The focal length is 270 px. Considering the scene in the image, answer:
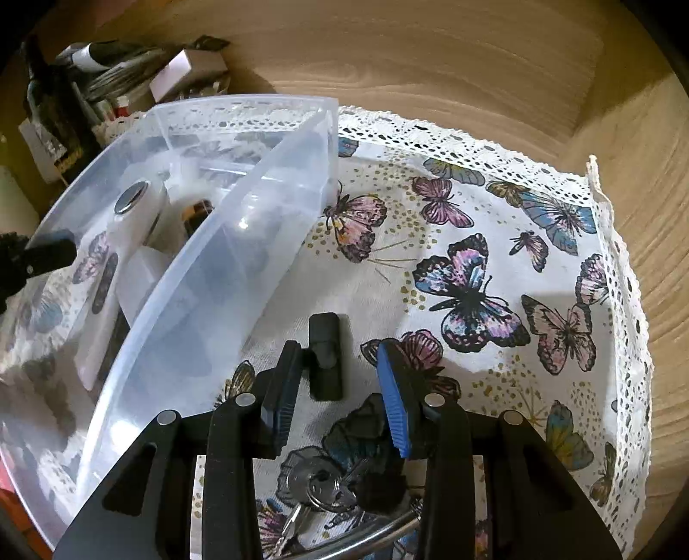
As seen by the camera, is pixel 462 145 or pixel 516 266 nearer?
pixel 516 266

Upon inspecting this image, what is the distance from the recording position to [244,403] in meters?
0.074

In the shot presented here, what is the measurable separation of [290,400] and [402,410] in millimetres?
38

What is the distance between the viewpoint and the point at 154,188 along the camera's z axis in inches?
5.67

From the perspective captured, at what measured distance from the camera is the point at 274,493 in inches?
3.63

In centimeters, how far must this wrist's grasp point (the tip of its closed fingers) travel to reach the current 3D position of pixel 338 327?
1.6

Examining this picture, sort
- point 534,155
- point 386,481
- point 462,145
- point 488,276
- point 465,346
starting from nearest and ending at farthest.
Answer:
1. point 386,481
2. point 465,346
3. point 488,276
4. point 462,145
5. point 534,155

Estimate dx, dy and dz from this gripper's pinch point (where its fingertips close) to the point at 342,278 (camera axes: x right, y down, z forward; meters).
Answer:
(0.002, -0.041, 0.020)

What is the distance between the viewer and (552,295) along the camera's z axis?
0.464 feet

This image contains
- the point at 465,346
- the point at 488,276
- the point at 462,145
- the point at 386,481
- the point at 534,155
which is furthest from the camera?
the point at 534,155

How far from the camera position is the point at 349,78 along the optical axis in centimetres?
23.4

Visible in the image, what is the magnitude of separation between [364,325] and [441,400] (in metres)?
0.066

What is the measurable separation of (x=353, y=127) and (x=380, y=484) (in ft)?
0.844

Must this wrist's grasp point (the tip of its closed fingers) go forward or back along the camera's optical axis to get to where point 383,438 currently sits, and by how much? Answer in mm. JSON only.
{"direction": "back", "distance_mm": 22}

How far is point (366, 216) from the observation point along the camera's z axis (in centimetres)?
17.2

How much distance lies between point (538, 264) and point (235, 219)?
0.195 meters

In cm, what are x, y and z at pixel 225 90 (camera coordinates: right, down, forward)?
(-13.3, -23.1, 23.0)

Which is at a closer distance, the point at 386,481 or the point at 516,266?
the point at 386,481

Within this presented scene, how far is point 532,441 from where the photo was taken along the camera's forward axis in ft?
0.167

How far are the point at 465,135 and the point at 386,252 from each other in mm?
143

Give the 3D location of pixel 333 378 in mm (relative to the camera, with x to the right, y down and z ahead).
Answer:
(-2, 43, 119)

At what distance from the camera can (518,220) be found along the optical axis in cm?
17.5

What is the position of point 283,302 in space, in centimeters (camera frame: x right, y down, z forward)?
(-2.9, 0.9, 14.2)

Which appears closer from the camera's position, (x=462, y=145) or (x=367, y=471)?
(x=367, y=471)

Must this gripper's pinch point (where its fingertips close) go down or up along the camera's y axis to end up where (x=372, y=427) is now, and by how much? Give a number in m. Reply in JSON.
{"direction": "down", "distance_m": 0.029}

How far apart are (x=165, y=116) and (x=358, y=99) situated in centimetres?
21.3

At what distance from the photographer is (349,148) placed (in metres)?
0.210
